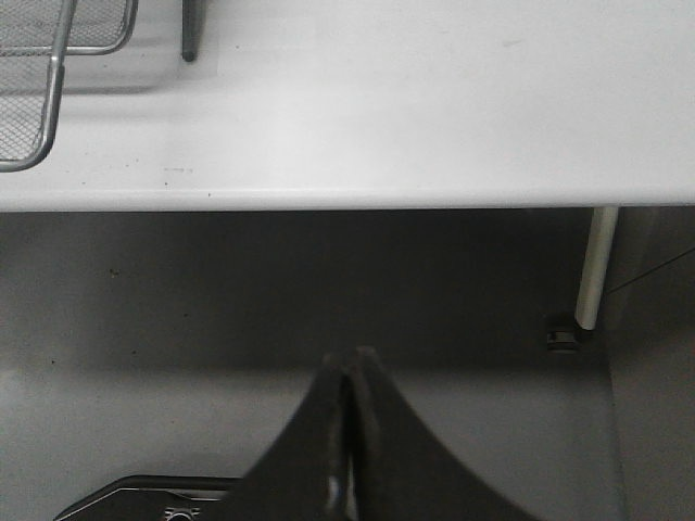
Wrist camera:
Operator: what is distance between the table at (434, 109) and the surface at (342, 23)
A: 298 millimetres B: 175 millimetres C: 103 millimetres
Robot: C: 103 millimetres
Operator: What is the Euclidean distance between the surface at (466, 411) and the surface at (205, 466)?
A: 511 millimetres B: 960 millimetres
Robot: A: 511 millimetres
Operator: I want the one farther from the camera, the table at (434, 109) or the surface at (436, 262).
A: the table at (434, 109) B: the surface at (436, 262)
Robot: B: the surface at (436, 262)
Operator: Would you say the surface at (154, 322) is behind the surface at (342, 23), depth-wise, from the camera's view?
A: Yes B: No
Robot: A: Yes
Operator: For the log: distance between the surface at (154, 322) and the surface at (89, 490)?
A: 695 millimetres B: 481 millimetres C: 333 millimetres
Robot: C: 333 millimetres
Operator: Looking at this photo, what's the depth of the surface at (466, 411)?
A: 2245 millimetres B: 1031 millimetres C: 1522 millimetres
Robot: B: 1031 millimetres
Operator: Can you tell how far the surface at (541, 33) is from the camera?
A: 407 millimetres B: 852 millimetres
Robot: A: 407 millimetres
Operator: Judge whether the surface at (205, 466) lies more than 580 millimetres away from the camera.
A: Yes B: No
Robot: A: Yes
